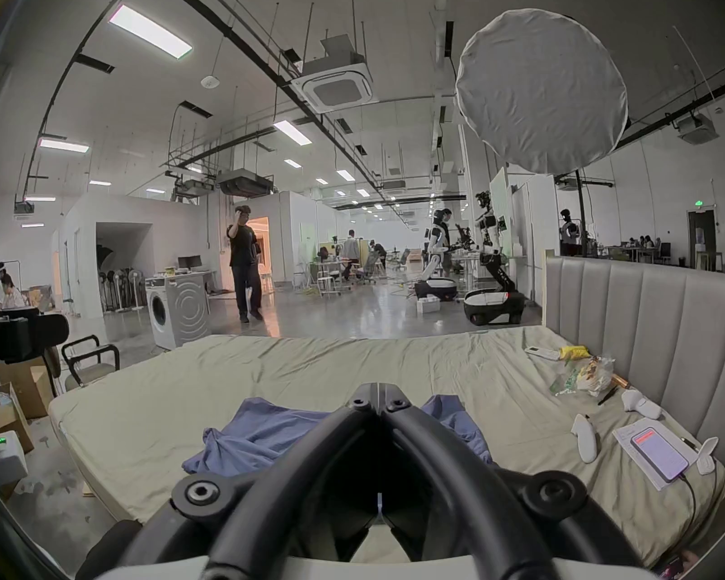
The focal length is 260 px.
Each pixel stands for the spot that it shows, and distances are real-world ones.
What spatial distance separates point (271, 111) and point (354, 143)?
3.171m

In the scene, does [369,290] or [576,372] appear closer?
[576,372]

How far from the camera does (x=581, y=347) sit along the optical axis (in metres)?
0.680

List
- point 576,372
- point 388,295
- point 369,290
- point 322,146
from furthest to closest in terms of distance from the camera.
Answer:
point 322,146 → point 369,290 → point 388,295 → point 576,372

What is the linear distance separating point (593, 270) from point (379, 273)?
665.1 cm

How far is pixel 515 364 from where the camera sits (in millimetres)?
763

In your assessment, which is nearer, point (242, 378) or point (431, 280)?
point (242, 378)

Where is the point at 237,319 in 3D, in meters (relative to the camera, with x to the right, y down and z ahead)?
(-2.130, 0.524, 4.062)

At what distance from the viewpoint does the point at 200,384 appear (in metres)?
0.802

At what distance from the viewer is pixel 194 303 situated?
258.2cm

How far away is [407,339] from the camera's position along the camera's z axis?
1.200m

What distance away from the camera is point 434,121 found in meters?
5.874

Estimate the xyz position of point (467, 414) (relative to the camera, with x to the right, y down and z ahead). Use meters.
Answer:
(0.258, 0.316, 0.563)

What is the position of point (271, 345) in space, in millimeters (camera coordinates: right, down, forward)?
(-464, 283, 1246)

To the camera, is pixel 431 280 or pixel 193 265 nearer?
pixel 431 280

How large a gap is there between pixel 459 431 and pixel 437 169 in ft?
26.208

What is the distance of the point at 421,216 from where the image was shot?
23.930ft

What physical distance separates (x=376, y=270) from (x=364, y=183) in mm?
2912

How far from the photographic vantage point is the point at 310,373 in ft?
2.987

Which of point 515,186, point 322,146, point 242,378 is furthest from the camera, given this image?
point 322,146

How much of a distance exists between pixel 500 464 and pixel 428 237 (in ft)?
13.719

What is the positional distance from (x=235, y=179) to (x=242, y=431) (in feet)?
24.393

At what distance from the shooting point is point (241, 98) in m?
4.824
